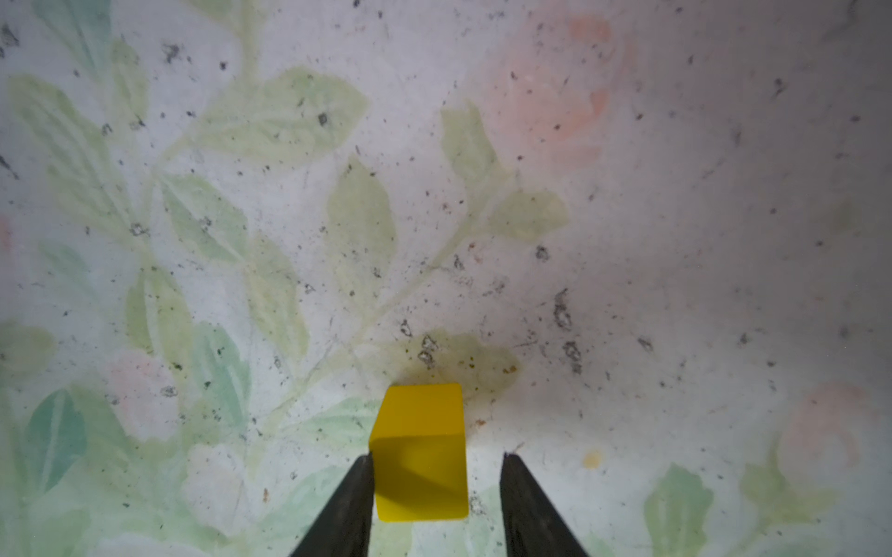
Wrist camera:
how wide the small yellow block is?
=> around 28mm
